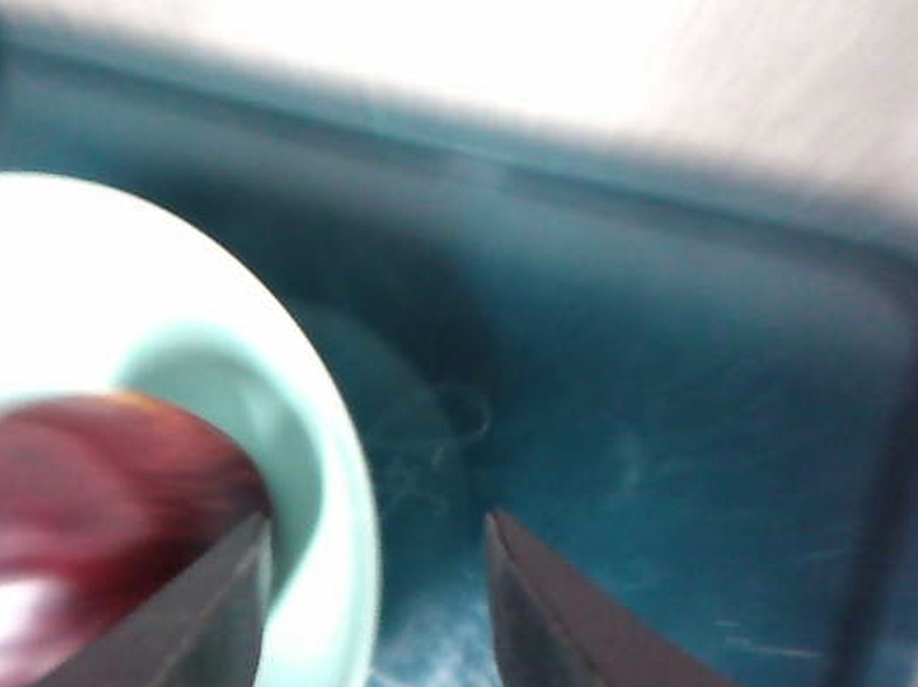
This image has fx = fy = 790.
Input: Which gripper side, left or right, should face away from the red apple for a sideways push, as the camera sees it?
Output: right
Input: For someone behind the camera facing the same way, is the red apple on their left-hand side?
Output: yes
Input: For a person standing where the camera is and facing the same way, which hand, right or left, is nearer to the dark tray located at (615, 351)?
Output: right
